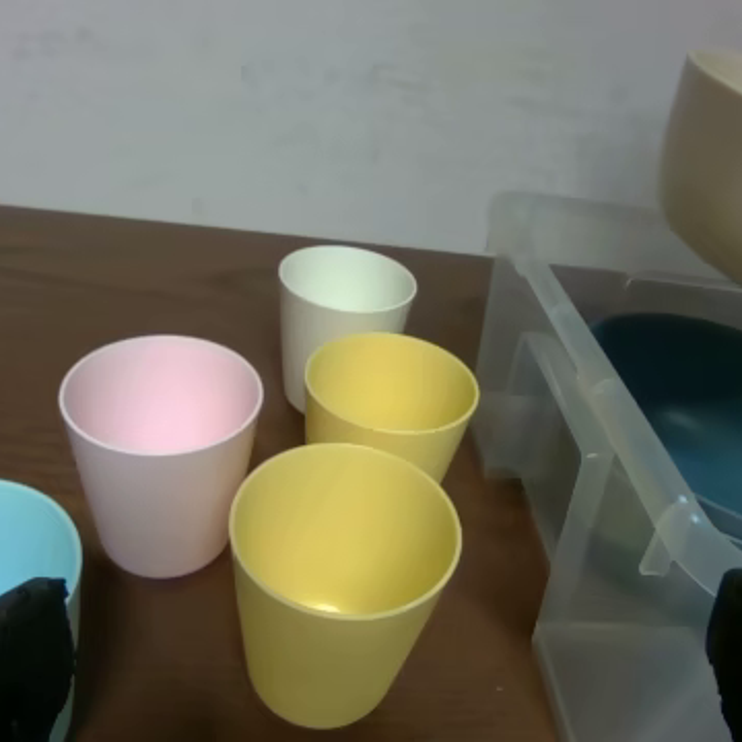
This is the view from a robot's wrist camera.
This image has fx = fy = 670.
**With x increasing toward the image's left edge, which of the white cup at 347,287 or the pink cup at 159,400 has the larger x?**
the pink cup

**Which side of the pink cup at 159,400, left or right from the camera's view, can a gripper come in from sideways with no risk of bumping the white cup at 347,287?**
left

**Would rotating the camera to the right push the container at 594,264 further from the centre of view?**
no

